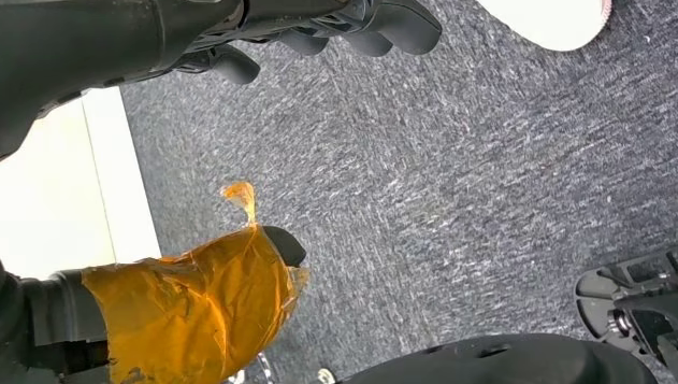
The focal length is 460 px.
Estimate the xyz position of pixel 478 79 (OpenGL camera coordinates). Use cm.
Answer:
(18.7, 15.2, -62.7)

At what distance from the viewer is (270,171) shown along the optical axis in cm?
95.0

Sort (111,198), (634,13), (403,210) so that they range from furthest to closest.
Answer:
(111,198) → (403,210) → (634,13)

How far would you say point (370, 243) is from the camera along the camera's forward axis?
2.600ft

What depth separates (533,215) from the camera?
0.601 m

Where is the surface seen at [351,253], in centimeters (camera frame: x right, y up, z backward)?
(2.1, -10.7, -82.3)

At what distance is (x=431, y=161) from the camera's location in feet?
2.276

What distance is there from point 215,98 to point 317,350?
0.596m

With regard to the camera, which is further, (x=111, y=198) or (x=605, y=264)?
(x=111, y=198)

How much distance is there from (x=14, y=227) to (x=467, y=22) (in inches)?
43.75

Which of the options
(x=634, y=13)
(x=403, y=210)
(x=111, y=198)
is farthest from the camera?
(x=111, y=198)

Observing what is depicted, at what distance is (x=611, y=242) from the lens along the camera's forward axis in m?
0.545

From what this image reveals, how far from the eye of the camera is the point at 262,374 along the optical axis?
3.390 feet

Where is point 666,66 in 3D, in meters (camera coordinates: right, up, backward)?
(0.338, 0.130, -0.489)

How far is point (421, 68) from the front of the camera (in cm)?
68.3

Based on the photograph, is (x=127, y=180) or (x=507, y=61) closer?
(x=507, y=61)

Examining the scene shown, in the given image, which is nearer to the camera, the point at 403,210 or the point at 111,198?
the point at 403,210

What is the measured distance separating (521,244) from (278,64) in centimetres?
55.4

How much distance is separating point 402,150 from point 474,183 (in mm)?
128

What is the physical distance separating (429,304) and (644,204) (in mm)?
326

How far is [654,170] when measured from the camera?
0.507 m

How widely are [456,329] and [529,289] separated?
0.134 m

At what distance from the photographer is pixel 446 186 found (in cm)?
68.0
